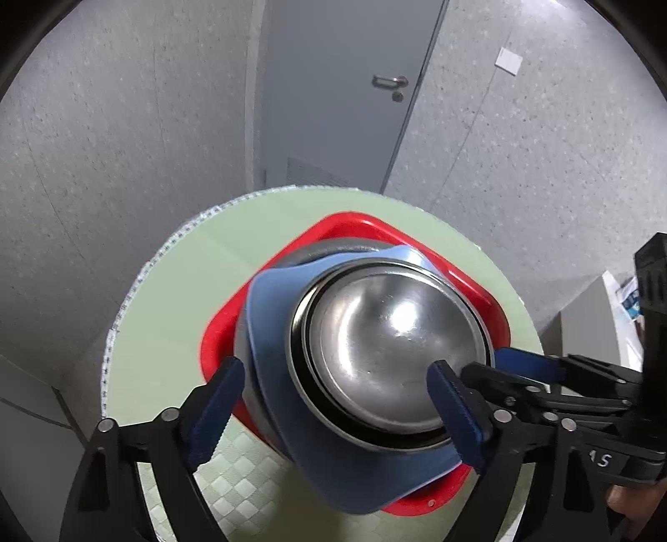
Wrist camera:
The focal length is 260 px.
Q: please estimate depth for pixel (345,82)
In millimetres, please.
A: 777 millimetres.
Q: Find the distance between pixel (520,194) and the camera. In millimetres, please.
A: 695 millimetres.
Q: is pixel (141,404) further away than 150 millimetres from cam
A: Yes.
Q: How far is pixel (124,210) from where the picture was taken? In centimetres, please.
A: 77.0 centimetres.
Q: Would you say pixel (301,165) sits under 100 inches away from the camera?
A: Yes.
